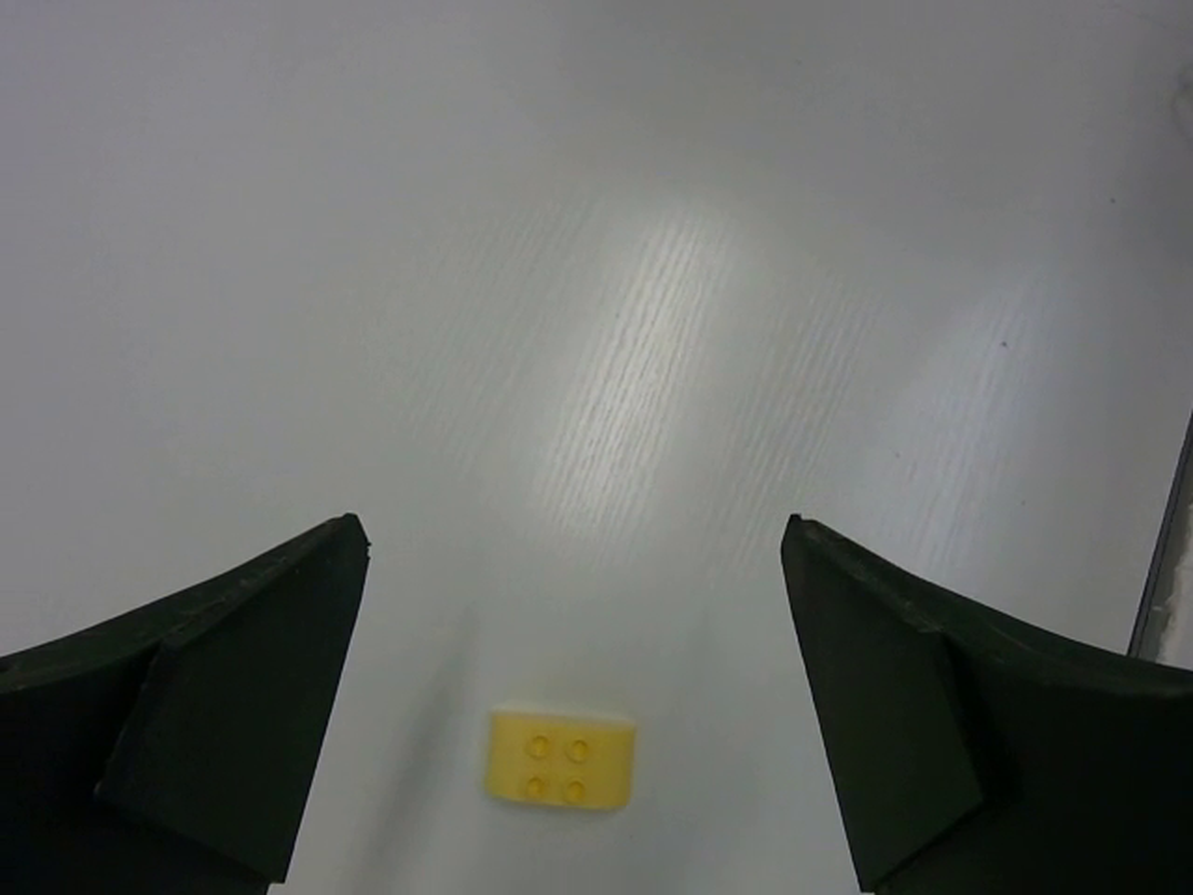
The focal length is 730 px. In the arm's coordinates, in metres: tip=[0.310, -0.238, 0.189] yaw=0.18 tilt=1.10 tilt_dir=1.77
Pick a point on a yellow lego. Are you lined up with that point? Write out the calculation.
Yellow lego: at (548, 759)
Going straight down, the gripper lands at: (598, 581)
Error right in the picture ≈ -0.019 m
Error up in the picture ≈ -0.072 m
Picture right, in the arm's axes = (cos(yaw), sin(yaw)) = (cos(0.18), sin(0.18)) = (0.984, 0.179)
Picture up, in the arm's axes = (-sin(yaw), cos(yaw)) = (-0.179, 0.984)
Move = error right × picture right + error up × picture up = -0.019 × (0.984, 0.179) + (-0.072) × (-0.179, 0.984) = (-0.006, -0.074) m
Target = tip + move = (0.310, -0.238) + (-0.006, -0.074) = (0.304, -0.312) m
Distance to move = √((-0.006)² + (-0.074)²) = 0.074 m
Lined up (within 0.02 m)? 0.074 ≥ 0.02, so no
